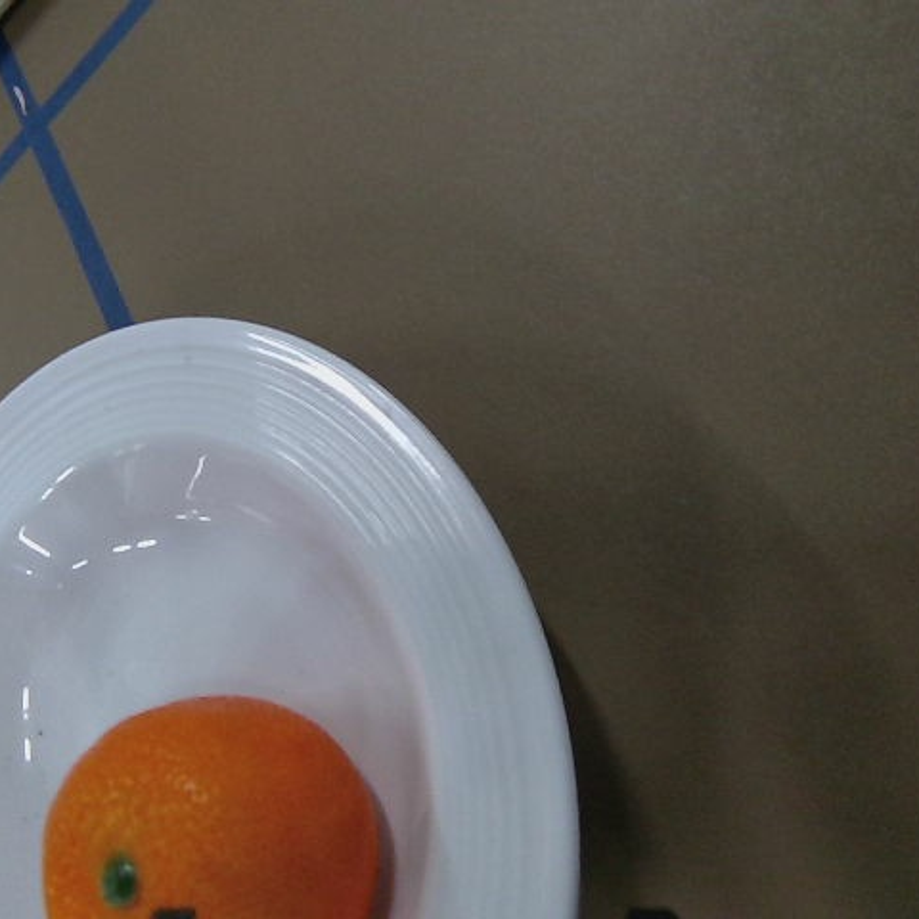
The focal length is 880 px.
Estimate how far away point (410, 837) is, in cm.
18.4
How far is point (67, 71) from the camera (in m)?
0.324
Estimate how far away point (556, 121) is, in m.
0.216
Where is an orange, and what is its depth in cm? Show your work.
Position in the image: (215, 805)
Edges: (52, 807), (374, 807)
Span in pixels = 374 - 52 = 322 px
True span ≈ 6.8 cm
Distance = focal length · true span / span in pixels = 880 · 6.8 / 322 = 18.6 cm
